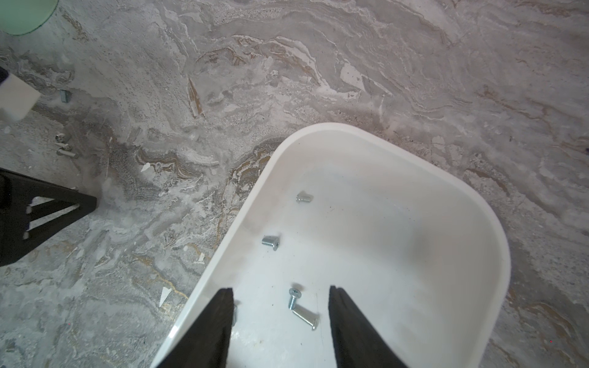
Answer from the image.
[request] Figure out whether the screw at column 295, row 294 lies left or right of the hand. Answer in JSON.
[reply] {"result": "right"}
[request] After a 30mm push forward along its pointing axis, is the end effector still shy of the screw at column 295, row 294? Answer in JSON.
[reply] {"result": true}
